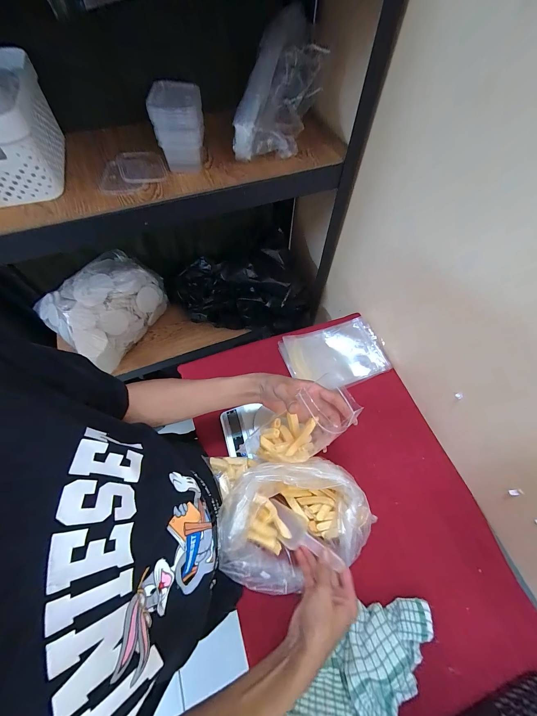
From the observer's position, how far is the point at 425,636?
0.41 metres

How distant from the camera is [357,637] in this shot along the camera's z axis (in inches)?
15.87

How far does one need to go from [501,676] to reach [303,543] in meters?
0.36

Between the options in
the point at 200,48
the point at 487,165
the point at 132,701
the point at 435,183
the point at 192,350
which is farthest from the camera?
the point at 192,350

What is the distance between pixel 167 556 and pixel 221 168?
2.118 ft

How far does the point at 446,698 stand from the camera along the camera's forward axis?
40.3 cm

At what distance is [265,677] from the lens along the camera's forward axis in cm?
32.2

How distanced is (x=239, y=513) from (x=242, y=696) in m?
0.19

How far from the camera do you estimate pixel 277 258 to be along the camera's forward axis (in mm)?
852

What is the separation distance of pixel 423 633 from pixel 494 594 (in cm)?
16.7

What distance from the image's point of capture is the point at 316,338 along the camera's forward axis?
685mm

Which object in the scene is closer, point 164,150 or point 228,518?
point 228,518

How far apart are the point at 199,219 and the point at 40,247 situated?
0.28 m

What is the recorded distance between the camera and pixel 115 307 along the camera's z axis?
771 millimetres

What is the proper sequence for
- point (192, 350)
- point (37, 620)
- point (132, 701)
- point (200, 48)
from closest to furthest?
point (37, 620) < point (132, 701) < point (200, 48) < point (192, 350)

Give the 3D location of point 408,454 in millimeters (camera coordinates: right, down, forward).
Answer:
(314, 216, 589)

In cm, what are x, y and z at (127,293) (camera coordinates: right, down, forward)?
(-41.9, -19.0, 78.1)

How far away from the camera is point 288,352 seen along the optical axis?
0.65 meters

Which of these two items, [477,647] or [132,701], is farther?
[477,647]

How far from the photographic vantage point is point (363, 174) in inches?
22.50

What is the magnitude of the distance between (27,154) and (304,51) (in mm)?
519

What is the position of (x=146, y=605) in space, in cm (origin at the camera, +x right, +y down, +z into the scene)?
(-12.1, 24.5, 26.0)

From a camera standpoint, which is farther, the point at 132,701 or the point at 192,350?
the point at 192,350
